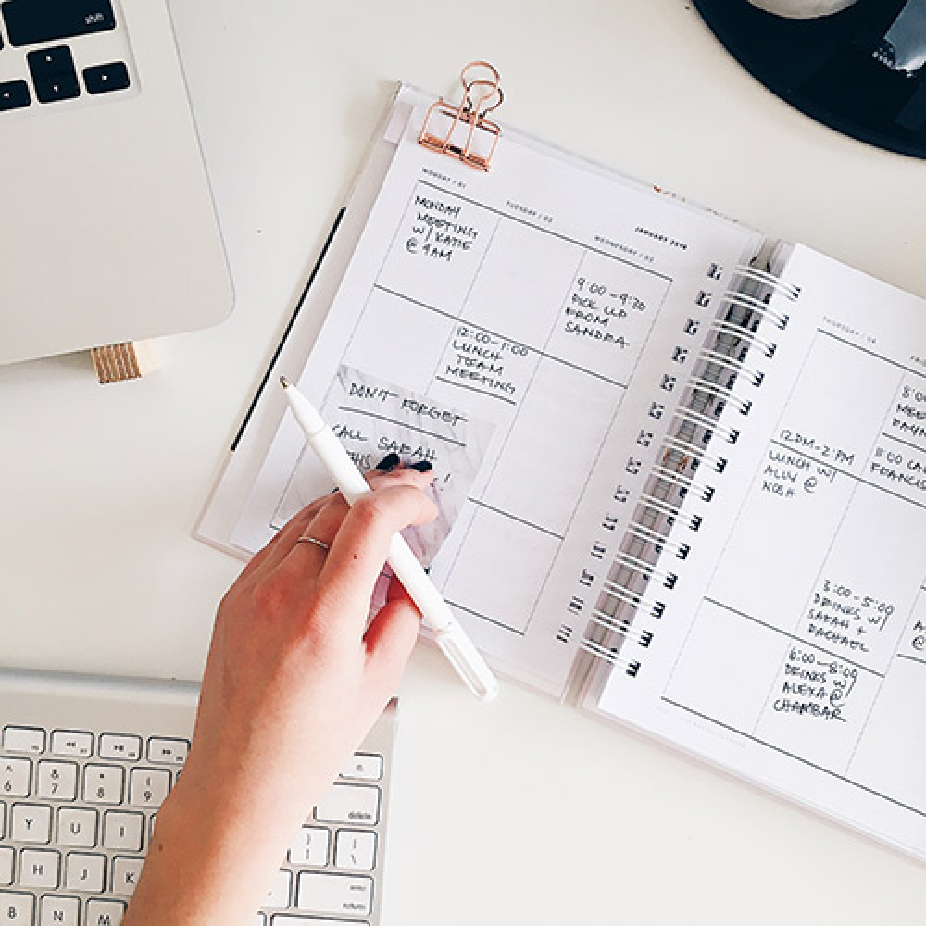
- Determine the distance from the handwritten note seen at (402, 436) to the planner page seen at (506, 365). I need it in meters. Tell me briefly.
- It comes to 0.052 metres.
- Would the white pen seen at (399, 550) be more than 1 metre from the camera in this shot? (Y/N)
- N
- What's the distance to the point at (482, 750) from the camera position, in meters? Tell me briefly.
- 0.733 metres or so.
